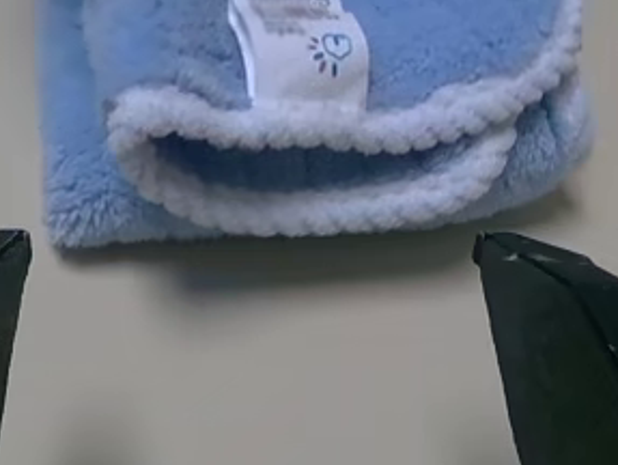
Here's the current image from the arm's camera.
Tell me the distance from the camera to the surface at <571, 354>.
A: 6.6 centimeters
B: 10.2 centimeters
B
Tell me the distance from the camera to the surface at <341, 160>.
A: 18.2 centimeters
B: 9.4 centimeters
A
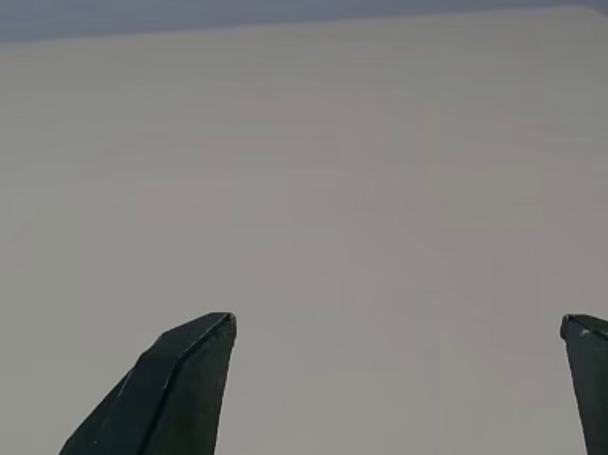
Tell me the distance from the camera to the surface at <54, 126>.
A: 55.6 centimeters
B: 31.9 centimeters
A
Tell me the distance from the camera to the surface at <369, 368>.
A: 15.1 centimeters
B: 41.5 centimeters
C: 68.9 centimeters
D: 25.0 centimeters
D
